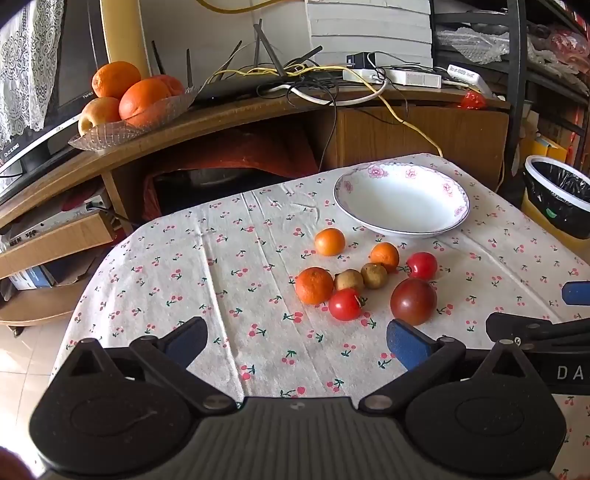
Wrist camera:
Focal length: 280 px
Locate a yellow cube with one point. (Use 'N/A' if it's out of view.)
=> N/A
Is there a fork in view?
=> no
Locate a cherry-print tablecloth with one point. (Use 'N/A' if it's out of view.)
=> (x=229, y=280)
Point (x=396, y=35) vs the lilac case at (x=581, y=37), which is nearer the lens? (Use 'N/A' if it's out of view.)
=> N/A
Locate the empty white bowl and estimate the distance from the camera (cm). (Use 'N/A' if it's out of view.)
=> (x=401, y=198), 36.9 centimeters
